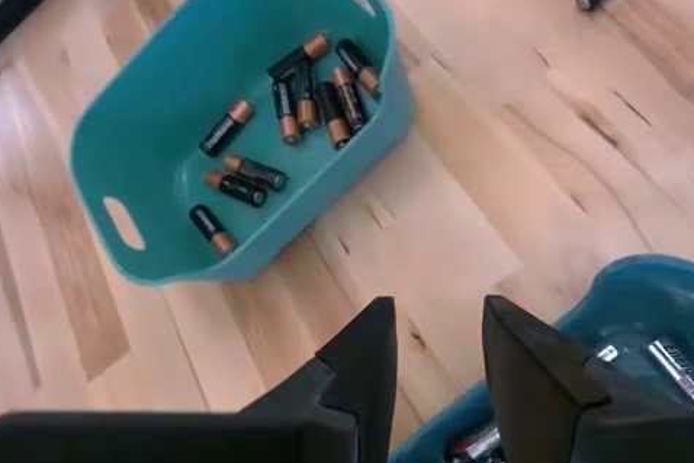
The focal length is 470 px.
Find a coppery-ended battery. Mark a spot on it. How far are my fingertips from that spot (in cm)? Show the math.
Where the fingertips would meet: at (439, 323), depth ≈ 10.9 cm
Coppery-ended battery: at (231, 124), depth ≈ 34.2 cm
Ahead = object depth - fingertip depth = 34.2 - 10.9 = 23.3 cm
Right of the fingertips ≈ -12.8 cm
Down from the fingertips ≈ -10.5 cm
Straight-line distance = sqrt(ahead^2 + right^2 + down^2) = sqrt(23.3^2 + (-12.8)^2 + (-10.5)^2) = 28.6 cm
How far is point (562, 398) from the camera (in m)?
0.066
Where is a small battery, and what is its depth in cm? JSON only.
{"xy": [664, 350], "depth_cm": 21.6}
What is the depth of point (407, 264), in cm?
28.5
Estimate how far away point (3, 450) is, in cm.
3.6
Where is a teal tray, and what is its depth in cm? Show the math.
Pixel: (250, 15)
Edge pixels: (156, 35), (323, 210)
Size in pixels = sqrt((323 - 156)^2 + (210 - 35)^2) = 242 px
Real size ≈ 15.4 cm
Distance from the camera = focal length * real size / size in pixels = 470 * 15.4 / 242 = 29.9 cm
